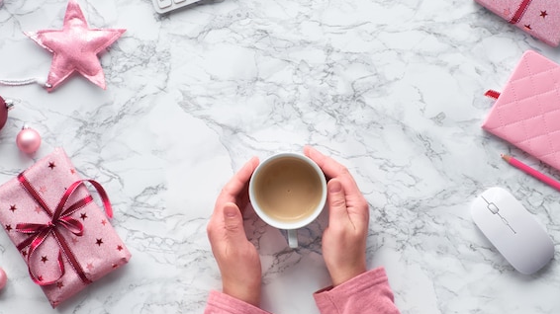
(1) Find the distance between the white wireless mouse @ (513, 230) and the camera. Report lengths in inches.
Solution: 44.6 in
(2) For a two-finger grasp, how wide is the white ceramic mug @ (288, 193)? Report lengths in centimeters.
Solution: 9.1 cm
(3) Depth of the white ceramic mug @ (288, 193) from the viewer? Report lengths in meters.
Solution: 1.139 m
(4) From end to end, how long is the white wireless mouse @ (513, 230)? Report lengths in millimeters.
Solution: 112 mm
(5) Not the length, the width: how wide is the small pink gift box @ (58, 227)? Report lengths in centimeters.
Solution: 11.8 cm
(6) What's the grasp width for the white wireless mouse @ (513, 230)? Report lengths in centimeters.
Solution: 5.7 cm
